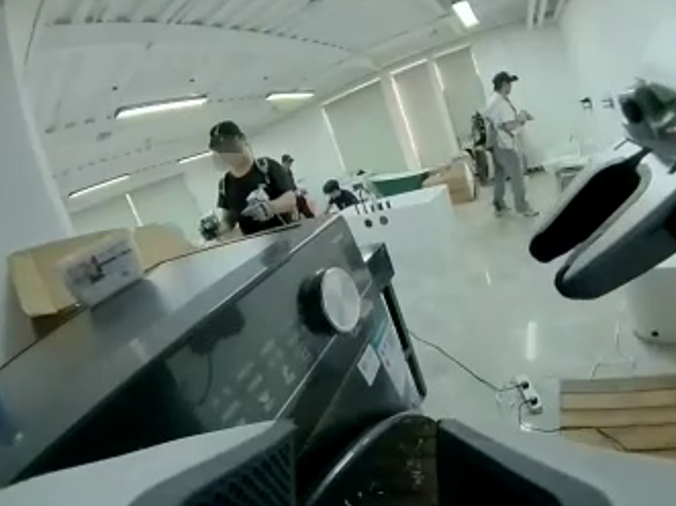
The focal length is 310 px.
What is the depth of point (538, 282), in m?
2.168
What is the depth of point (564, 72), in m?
3.941
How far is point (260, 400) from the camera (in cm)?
21.3
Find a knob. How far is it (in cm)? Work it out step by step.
Position in the image: (331, 298)
Edges: (325, 269), (332, 334)
Apparent span = √((332 - 325)² + (334 - 269)²) = 65 px
Actual span ≈ 6.1 cm
Distance = focal length · actual span / apparent span = 310 · 6.1 / 65 = 29.1 cm
